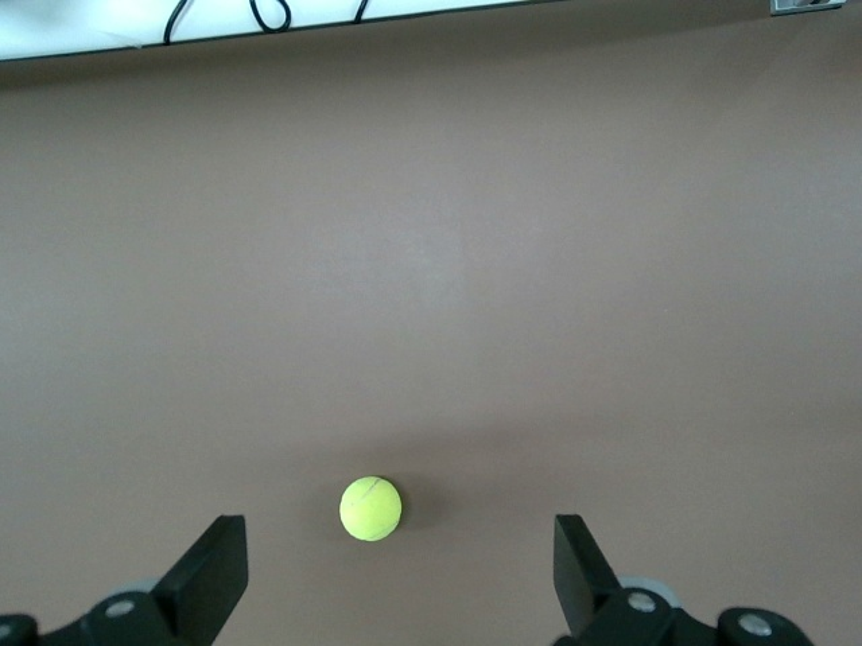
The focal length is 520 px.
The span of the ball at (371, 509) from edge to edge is 6.7 centimetres.
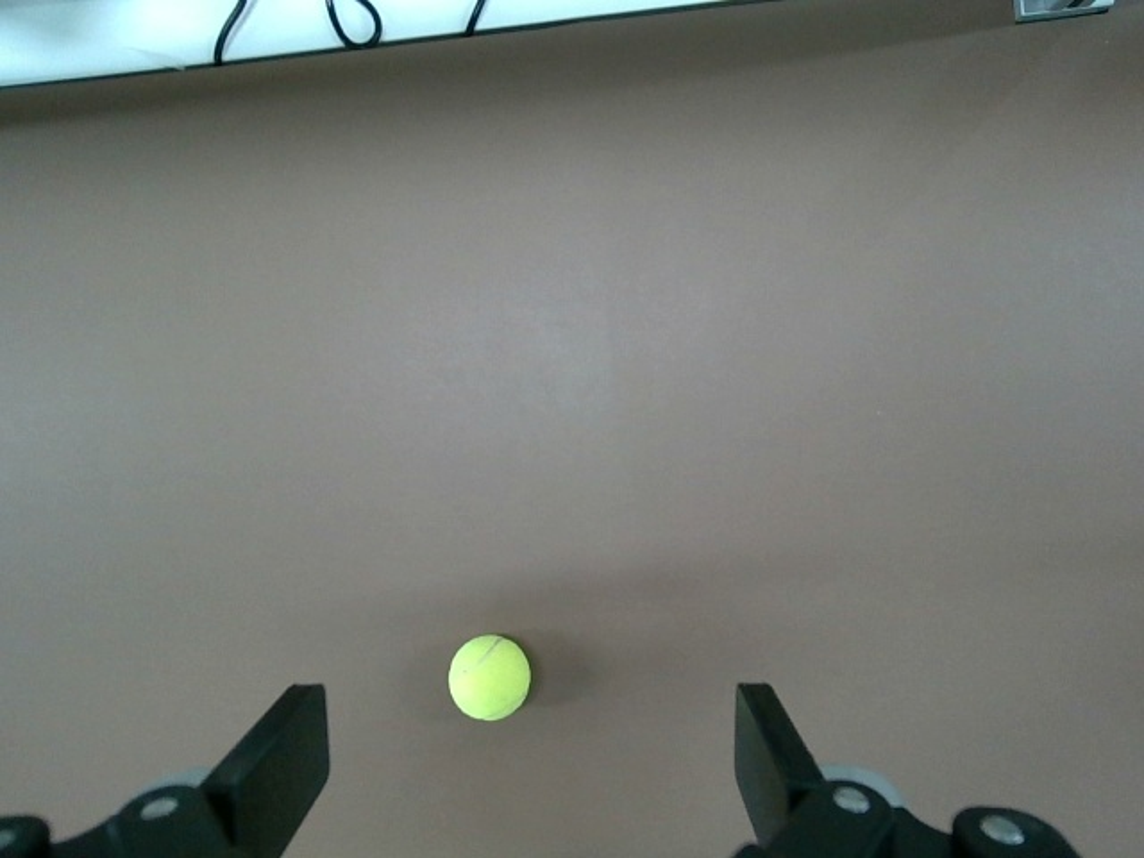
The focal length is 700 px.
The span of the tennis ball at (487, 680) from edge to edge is 6.8 centimetres.
